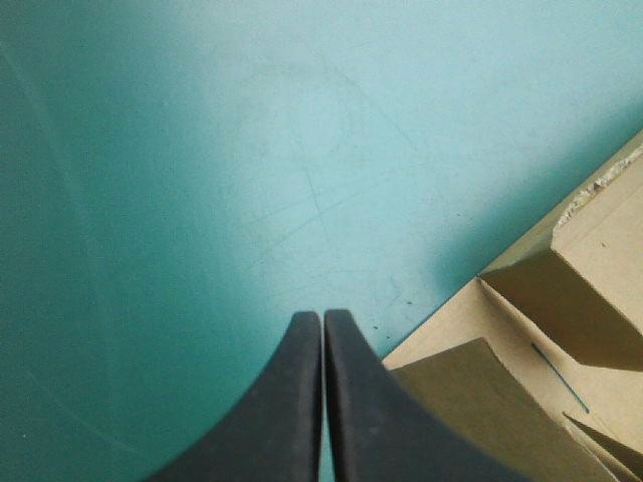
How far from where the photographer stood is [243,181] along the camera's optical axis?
14.02 inches

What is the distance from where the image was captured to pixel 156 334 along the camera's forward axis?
0.328m

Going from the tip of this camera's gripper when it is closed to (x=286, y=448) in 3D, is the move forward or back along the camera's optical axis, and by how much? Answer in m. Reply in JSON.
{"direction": "back", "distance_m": 0.055}

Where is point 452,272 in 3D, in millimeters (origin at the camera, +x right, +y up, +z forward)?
(97, -40, 357)

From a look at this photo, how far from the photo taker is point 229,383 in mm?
326

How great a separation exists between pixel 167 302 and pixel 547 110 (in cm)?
31.8

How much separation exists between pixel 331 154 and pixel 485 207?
0.121 meters

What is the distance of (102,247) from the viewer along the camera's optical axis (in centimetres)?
33.6

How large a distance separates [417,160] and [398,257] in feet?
0.249

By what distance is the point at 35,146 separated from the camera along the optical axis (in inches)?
13.66

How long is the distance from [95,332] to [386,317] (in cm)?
19.2

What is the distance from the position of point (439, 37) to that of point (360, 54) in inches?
2.61

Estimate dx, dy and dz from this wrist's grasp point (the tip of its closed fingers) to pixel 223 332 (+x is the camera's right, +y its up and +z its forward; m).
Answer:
(-0.064, -0.046, 0.212)

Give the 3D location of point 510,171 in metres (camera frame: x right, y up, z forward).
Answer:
(0.146, 0.034, 0.378)

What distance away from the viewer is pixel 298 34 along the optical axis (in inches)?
15.19

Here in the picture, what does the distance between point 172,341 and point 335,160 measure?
0.170 metres

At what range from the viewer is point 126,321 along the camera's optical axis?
32.8 centimetres

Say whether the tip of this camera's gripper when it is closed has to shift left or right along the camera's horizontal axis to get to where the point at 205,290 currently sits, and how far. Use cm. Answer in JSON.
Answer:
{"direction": "left", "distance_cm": 7.8}

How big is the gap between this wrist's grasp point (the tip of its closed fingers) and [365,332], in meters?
0.228

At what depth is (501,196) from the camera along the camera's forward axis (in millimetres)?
373

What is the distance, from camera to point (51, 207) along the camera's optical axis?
13.35 inches

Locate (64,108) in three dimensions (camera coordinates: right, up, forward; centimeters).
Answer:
(-17.9, 7.6, 35.5)
